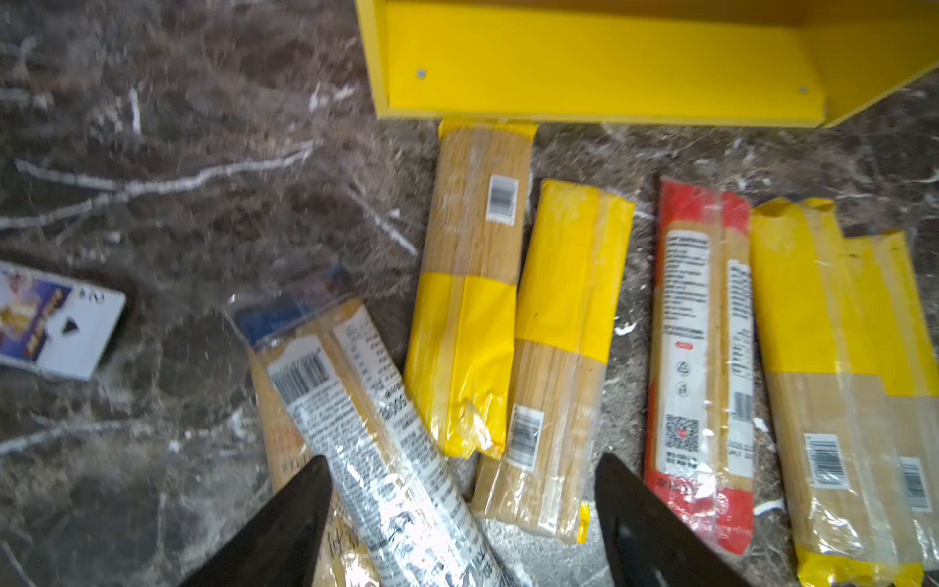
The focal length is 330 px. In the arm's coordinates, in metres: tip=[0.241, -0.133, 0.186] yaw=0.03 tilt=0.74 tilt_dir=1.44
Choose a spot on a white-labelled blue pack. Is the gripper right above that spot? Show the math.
White-labelled blue pack: pixel (366, 427)
Spot straight below the gripper: (432, 415)
Error right in the picture ≈ -0.043 m
Error up in the picture ≈ -0.004 m
Picture right, in the arm's axes = (cos(yaw), sin(yaw)) = (cos(0.03), sin(0.03)) = (1.000, 0.030)
Picture up, in the arm's axes = (-sin(yaw), cos(yaw)) = (-0.030, 1.000)
Move = error right × picture right + error up × picture up = -0.043 × (1.000, 0.030) + (-0.004) × (-0.030, 1.000) = (-0.043, -0.005) m
New position = tip + move = (0.241, -0.133) + (-0.043, -0.005) = (0.198, -0.138) m
Length of the move = √((-0.043)² + (-0.005)²) = 0.043 m
Lined up (within 0.02 m)? 0.043 ≥ 0.02, so no
